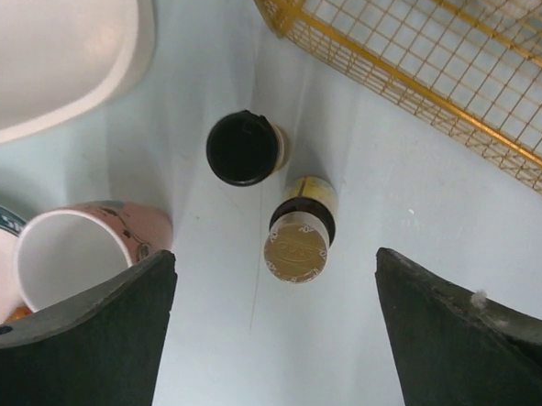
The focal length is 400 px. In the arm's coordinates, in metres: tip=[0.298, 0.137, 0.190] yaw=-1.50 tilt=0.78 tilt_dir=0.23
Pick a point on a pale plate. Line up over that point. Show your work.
Pale plate: pixel (6, 59)
Where the gripper would land: (284, 243)
Error right in the picture ≈ -0.257 m
Error up in the picture ≈ 0.123 m
Picture right, in the arm's axes = (cos(yaw), sin(yaw)) = (cos(-1.50), sin(-1.50)) = (0.071, -0.997)
Picture up, in the arm's axes = (-sin(yaw), cos(yaw)) = (0.997, 0.071)
Move = error right × picture right + error up × picture up = -0.257 × (0.071, -0.997) + 0.123 × (0.997, 0.071) = (0.104, 0.265) m
Goal = tip + move = (0.298, 0.137) + (0.104, 0.265) = (0.402, 0.402) m
Length of the move = √(0.104² + 0.265²) = 0.285 m
Lined up to begin with (within 0.02 m)? 0.285 ≥ 0.02, so no
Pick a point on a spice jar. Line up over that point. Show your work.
Spice jar: pixel (248, 145)
Where the gripper would land: (284, 243)
Error right in the picture ≈ -0.026 m
Error up in the picture ≈ 0.045 m
Picture right, in the arm's axes = (cos(yaw), sin(yaw)) = (cos(-1.50), sin(-1.50)) = (0.071, -0.997)
Picture up, in the arm's axes = (-sin(yaw), cos(yaw)) = (0.997, 0.071)
Move = error right × picture right + error up × picture up = -0.026 × (0.071, -0.997) + 0.045 × (0.997, 0.071) = (0.043, 0.029) m
Goal = tip + move = (0.298, 0.137) + (0.043, 0.029) = (0.341, 0.166) m
Length of the move = √(0.043² + 0.029²) = 0.052 m
Lined up to begin with (within 0.02 m)? 0.052 ≥ 0.02, so no
